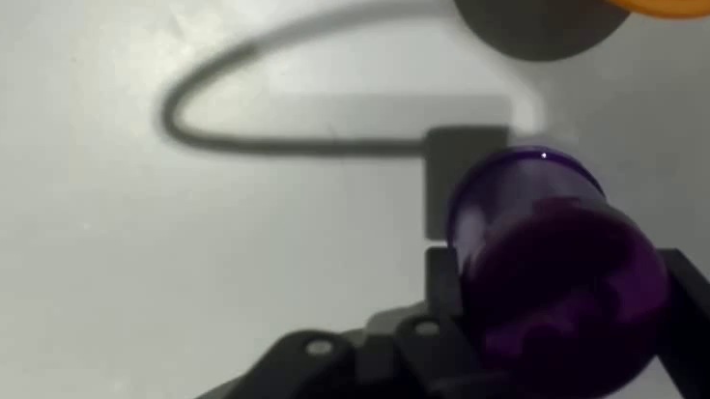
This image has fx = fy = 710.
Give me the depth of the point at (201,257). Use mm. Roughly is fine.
217 millimeters.
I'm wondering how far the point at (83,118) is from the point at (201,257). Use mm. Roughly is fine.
51 millimeters.
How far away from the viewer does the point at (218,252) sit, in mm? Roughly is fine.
216 millimeters.
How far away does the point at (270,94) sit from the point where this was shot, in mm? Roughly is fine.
198 millimeters.
